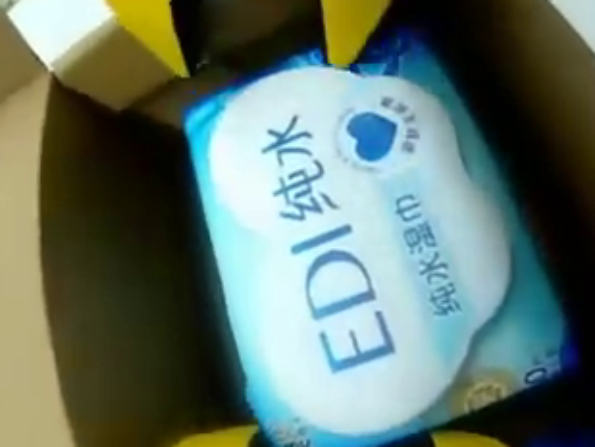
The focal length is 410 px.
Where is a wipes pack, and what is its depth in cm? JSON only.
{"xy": [391, 301], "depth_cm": 10.0}
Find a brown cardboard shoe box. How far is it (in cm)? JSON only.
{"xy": [20, 316], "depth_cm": 8.8}
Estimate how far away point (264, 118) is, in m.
0.119
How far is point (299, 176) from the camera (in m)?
0.112
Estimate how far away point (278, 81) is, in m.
0.121
